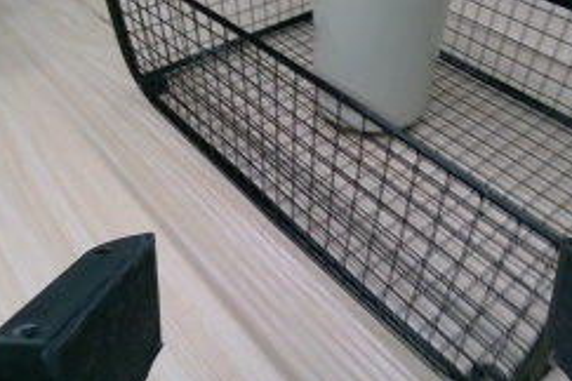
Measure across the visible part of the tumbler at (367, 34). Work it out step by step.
Actual size ≈ 7.4 cm
Edge pixels: (314, 34), (441, 34)
Size in the image = 441 - 314 = 127 px
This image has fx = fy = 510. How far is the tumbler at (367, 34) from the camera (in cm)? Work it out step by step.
Distance from the camera = focal length × actual size / size in the image = 510 × 7.4 / 127 = 29.7 cm
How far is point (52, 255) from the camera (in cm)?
27.1
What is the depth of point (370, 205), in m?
0.29
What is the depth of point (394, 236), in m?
0.28
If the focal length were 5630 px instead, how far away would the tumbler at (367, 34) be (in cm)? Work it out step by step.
Distance from the camera = focal length × actual size / size in the image = 5630 × 7.4 / 127 = 328.0 cm
